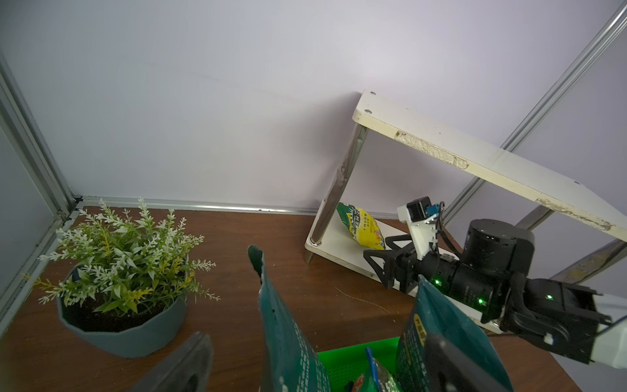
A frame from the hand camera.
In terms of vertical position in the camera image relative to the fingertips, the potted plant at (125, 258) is further up.
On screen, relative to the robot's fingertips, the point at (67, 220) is higher.
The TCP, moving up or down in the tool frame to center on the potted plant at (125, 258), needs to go 6.5 cm down.
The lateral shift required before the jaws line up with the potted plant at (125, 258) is 20.8 cm to the left.
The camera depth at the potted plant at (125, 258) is 24.3 cm.
